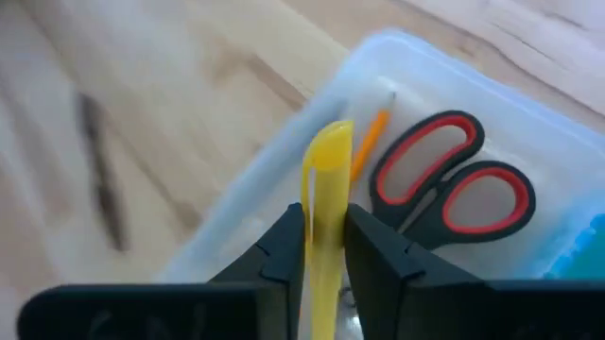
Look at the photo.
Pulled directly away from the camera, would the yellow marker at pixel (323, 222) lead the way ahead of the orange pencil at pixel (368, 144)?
no
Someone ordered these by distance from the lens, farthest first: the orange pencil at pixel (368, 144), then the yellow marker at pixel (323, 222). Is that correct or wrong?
correct
